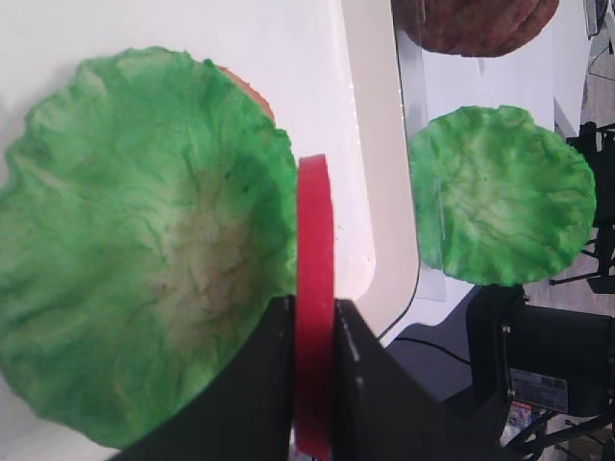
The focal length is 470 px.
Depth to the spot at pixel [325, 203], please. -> I'd estimate 101 millimetres.
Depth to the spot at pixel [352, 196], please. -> I'd estimate 264 millimetres.
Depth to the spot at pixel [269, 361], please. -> I'd estimate 86 millimetres.
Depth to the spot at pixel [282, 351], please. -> I'd estimate 90 millimetres.
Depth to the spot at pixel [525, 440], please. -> I'd estimate 471 millimetres.
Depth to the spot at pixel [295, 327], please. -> I'd estimate 102 millimetres.
